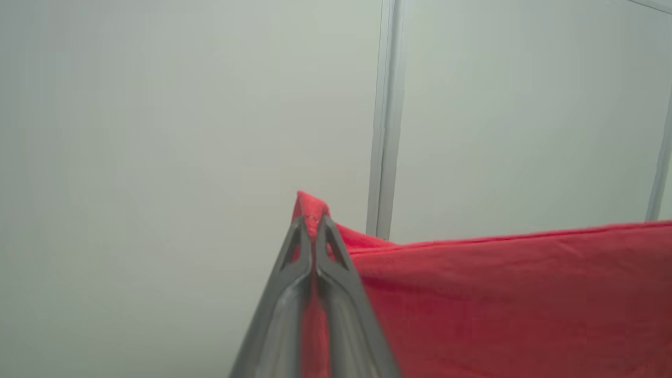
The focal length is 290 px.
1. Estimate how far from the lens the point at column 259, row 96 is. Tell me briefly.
62.2 centimeters or so.
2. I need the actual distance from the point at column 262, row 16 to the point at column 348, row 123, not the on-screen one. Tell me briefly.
My estimate is 28.2 centimeters.
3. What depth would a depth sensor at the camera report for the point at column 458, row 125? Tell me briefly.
Maybe 77.6 centimeters.
